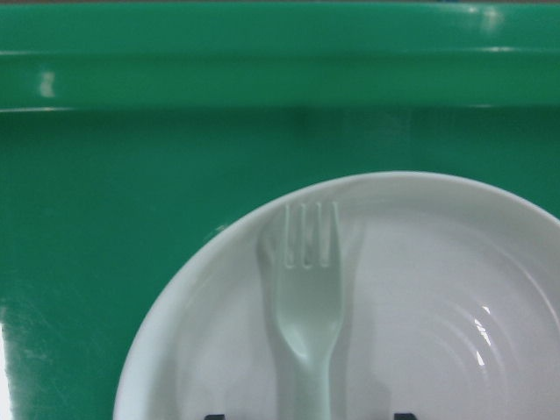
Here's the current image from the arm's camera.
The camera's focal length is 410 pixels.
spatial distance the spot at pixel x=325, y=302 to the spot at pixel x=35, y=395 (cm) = 12
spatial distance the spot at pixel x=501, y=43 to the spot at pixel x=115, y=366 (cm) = 17
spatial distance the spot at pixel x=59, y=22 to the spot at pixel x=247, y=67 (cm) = 5
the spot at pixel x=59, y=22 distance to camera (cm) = 11
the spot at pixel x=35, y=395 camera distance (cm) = 15
